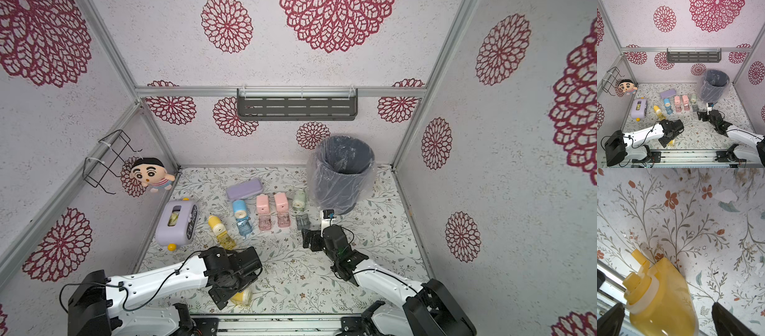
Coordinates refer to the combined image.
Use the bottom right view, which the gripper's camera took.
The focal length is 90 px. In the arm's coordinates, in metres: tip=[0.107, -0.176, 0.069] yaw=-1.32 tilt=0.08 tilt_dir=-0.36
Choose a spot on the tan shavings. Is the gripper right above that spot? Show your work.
Tan shavings: pixel (742, 175)
Spot straight below the gripper: (667, 266)
Error right in the picture ≈ 0.096 m
Error up in the picture ≈ 0.119 m
Picture right, in the arm's axes = (cos(yaw), sin(yaw)) = (cos(-1.32), sin(-1.32)) = (0.248, -0.969)
Picture up, in the arm's axes = (-sin(yaw), cos(yaw)) = (0.969, 0.248)
Move = error right * picture right + error up * picture up = 0.096 * (0.248, -0.969) + 0.119 * (0.969, 0.248) = (0.139, -0.064) m
Goal = tip + move = (0.107, -0.176) + (0.139, -0.064) = (0.246, -0.240) m
Length of the move = sqrt(0.139^2 + (-0.064)^2) = 0.153 m
Lined up (within 0.02 m)? 0.153 >= 0.02, so no
